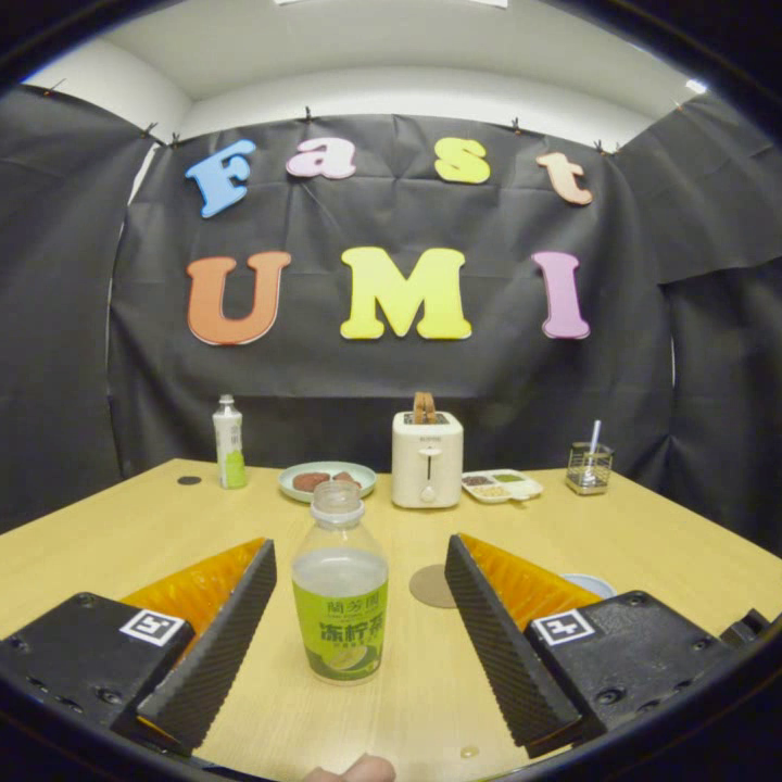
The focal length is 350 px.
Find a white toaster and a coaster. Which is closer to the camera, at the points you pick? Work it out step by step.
White toaster: at (426, 459), depth ≈ 59.5 cm
Coaster: at (432, 588), depth ≈ 33.2 cm
Compare the depths: 33.2 < 59.5
Closer: coaster
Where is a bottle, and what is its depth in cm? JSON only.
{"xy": [340, 588], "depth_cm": 16.5}
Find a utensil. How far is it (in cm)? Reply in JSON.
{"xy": [590, 467], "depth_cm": 62.2}
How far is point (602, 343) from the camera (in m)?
0.91
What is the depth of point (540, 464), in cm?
91.8
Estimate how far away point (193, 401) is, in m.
0.90
